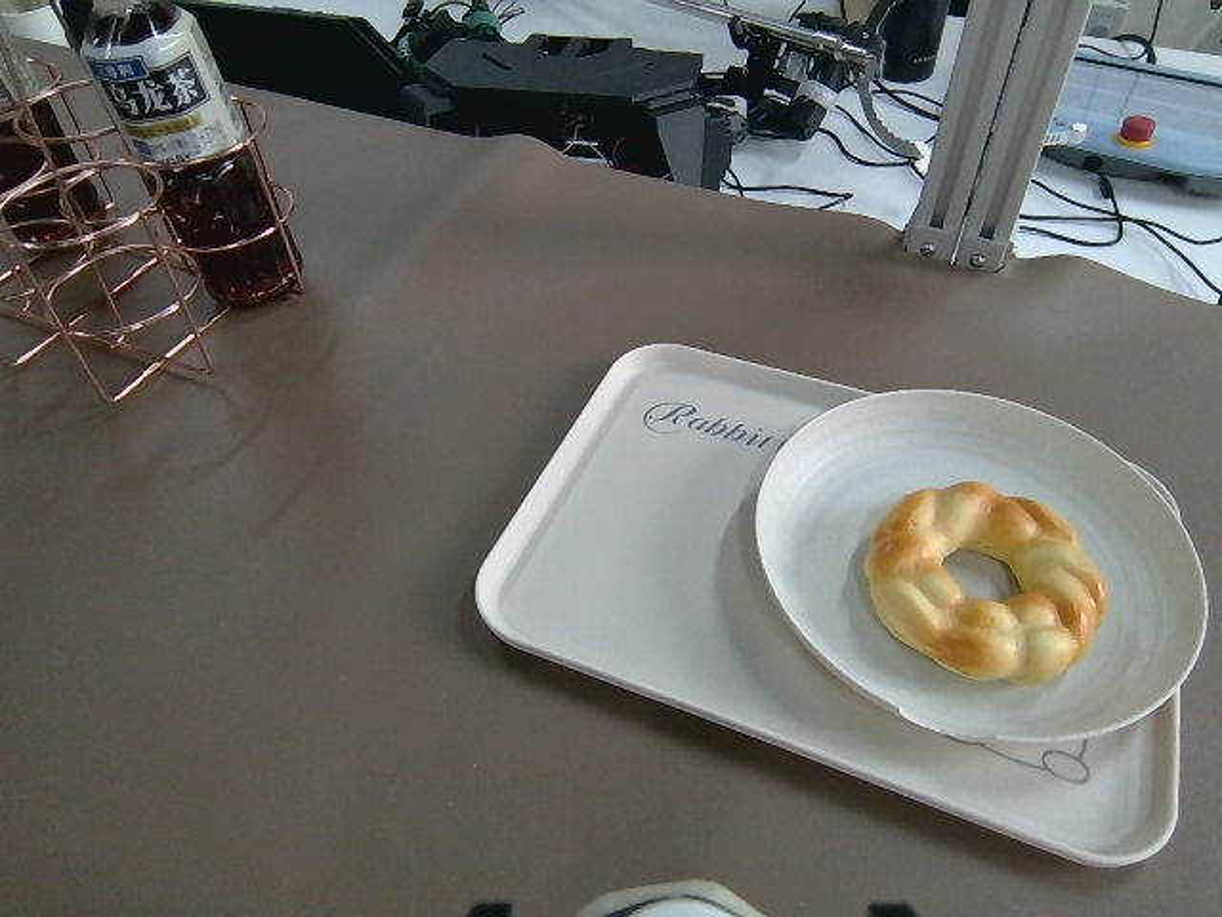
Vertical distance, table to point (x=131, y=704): 0 in.
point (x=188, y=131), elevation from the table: 5 in.
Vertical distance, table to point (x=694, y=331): 0 in.
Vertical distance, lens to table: 14 in.
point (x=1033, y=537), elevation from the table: 1 in.
